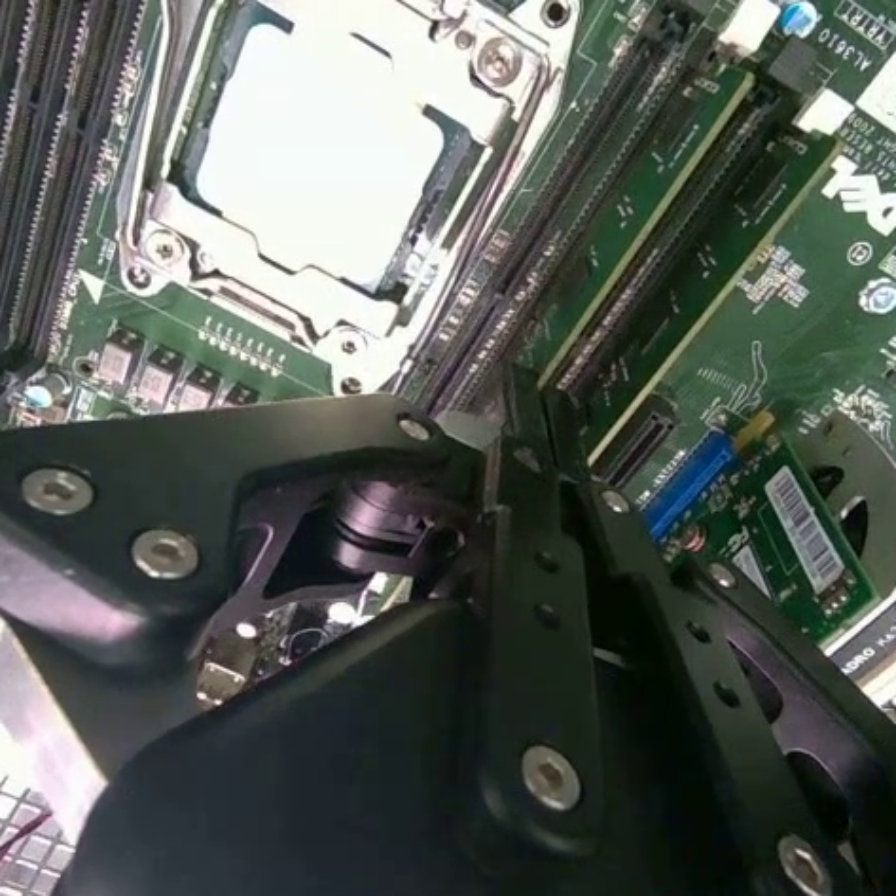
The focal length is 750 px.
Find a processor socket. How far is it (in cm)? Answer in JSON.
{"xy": [341, 143], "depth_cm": 15.2}
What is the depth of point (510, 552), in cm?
9.5
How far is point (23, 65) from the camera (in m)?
0.15
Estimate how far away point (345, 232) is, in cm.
16.2
